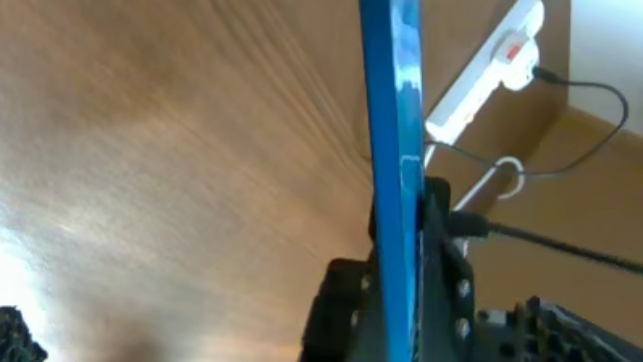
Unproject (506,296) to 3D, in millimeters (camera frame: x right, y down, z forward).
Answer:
(322, 201, 957)

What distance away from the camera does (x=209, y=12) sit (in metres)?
0.329

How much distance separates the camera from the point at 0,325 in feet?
0.278

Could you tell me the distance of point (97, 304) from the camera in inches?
15.68

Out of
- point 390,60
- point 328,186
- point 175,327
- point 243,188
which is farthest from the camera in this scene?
point 328,186

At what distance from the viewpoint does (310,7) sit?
0.395m

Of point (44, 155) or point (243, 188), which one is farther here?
point (243, 188)

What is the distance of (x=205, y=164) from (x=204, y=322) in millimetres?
197

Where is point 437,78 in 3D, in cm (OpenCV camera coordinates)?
(13.0, -11.7, 60.1)

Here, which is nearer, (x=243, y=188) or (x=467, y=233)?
(x=467, y=233)

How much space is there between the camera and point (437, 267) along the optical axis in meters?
0.218

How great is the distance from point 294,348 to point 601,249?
56.8cm

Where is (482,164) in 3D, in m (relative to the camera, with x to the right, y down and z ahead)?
(0.257, -0.029, 0.865)

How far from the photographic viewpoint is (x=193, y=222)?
0.429 meters

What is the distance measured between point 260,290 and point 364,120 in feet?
0.693

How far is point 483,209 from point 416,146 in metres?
0.868

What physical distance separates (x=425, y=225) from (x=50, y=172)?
0.230m

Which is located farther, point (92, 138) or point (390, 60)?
point (92, 138)

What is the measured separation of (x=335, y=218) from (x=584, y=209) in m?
0.581

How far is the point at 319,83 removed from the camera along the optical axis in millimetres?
451

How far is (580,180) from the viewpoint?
0.991 meters

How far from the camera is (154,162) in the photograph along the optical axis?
0.364 metres

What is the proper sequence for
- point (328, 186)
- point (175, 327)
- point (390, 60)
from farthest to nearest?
point (328, 186) > point (175, 327) > point (390, 60)
